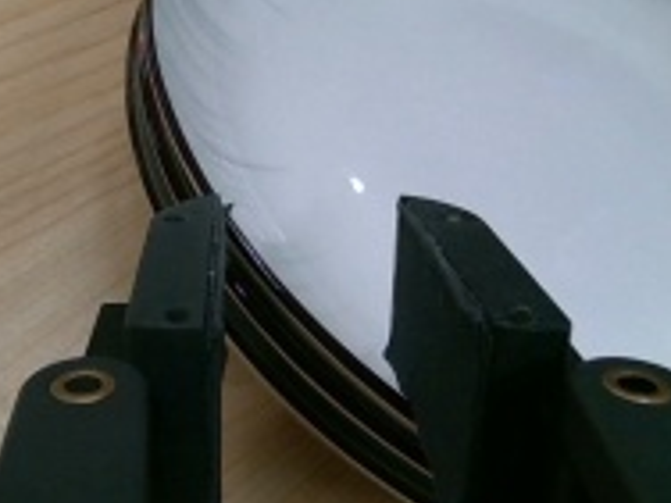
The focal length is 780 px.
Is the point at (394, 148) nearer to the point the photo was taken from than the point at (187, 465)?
No.
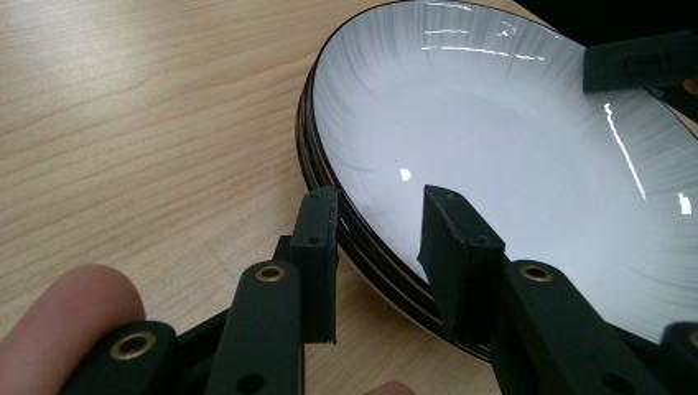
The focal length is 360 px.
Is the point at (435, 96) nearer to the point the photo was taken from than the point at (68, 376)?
No.
